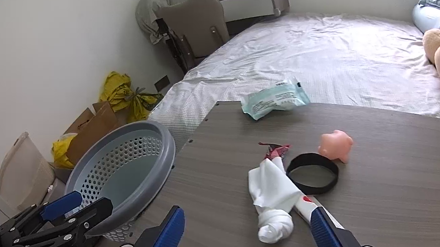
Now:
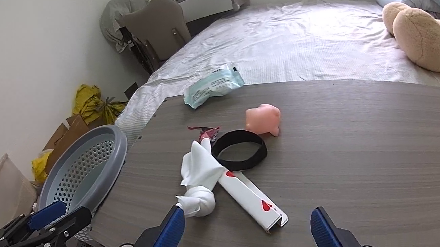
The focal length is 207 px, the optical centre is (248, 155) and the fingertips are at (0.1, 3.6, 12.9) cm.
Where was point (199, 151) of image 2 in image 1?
[274, 171]
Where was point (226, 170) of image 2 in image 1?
[303, 194]
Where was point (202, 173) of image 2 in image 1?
[281, 195]
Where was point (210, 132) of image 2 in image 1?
[280, 150]
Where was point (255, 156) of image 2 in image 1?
[331, 183]
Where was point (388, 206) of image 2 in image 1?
[434, 238]
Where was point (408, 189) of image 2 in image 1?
out of view
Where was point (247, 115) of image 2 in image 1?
[323, 140]
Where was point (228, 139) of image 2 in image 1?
[299, 161]
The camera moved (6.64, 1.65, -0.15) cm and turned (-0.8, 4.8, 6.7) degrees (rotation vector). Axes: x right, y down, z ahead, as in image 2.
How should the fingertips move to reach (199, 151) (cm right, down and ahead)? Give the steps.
Match in image 1: (274, 171)
Lens distortion: small
With the camera's turn undone = (274, 171) rotated by (0.8, -4.8, -6.7) degrees = (258, 166)
Shift in x = 258 - 199 = 59 px
Pixels from centre = 258 - 248 = 10 px
Depth = (focal length · move right - pixels from centre · move ahead) / shift = (207 · 6.64 - 10 · (-0.15)) / 59 = (1374.48 - (-1.5)) / 59 = 1375.98 / 59 = 23.3 cm
Right of the camera = (x - centre x) · depth / focal length = (199 - 248) · 23.3 / 207 = -5.5 cm
Down from the camera = (y - centre y) · depth / focal length = (151 - 155) · 23.3 / 207 = -0.5 cm
Offset = (right, down, depth) - fingertips = (-5.5, -0.5, 23.3) - (0.1, 3.6, 12.9) = (-5.6, -4.1, 10.4) cm
Between the fingers? no
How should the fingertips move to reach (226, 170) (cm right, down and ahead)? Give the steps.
Match in image 1: (303, 194)
Lens distortion: small
With the camera's turn undone = (303, 194) rotated by (0.8, -4.8, -6.7) degrees = (289, 185)
Shift in x = 289 - 226 = 63 px
Pixels from centre = 289 - 248 = 41 px
Depth = (focal length · move right - pixels from centre · move ahead) / shift = (207 · 6.64 - 41 · (-0.15)) / 63 = (1374.48 - (-6.15)) / 63 = 1380.63 / 63 = 21.9 cm
Right of the camera = (x - centre x) · depth / focal length = (226 - 248) · 21.9 / 207 = -2.3 cm
Down from the camera = (y - centre y) · depth / focal length = (170 - 155) · 21.9 / 207 = 1.6 cm
Offset = (right, down, depth) - fingertips = (-2.3, 1.6, 21.9) - (0.1, 3.6, 12.9) = (-2.4, -2.0, 9.0) cm
Between the fingers? no
